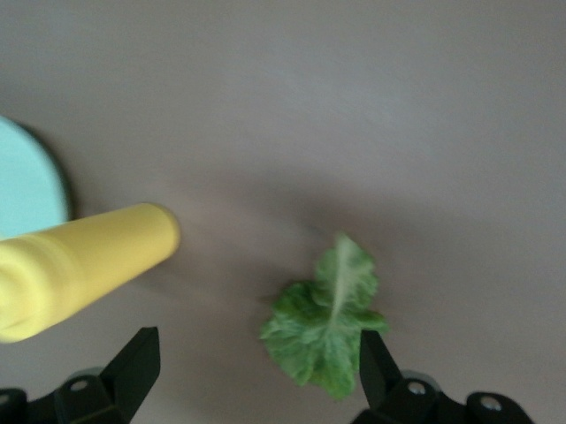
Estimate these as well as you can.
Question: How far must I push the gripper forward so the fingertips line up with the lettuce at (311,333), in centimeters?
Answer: 16.1

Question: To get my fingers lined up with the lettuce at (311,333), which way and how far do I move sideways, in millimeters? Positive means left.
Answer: -38

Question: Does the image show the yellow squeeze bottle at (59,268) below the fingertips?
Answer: no

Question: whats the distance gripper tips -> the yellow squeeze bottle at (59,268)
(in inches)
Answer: 5.5

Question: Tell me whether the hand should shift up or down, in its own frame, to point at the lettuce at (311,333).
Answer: down

